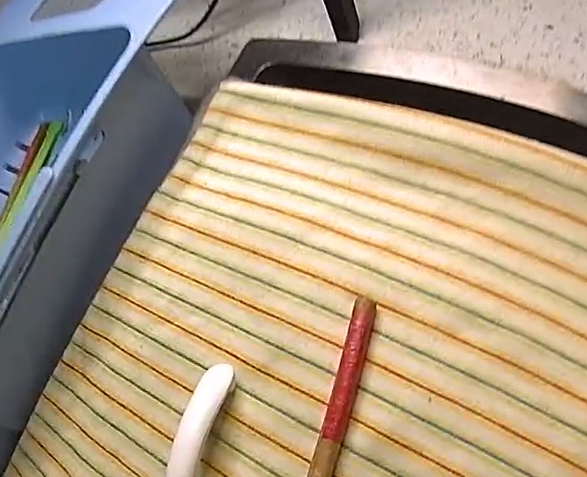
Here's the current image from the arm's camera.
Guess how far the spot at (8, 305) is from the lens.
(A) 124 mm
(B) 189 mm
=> (B)
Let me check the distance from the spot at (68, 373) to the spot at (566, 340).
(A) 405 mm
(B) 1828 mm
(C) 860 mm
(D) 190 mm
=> (D)
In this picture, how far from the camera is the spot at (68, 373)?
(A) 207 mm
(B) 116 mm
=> (A)
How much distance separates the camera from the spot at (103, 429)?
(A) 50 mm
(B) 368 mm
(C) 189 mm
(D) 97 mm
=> (C)
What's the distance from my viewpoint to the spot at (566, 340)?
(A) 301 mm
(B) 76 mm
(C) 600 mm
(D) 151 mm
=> (D)
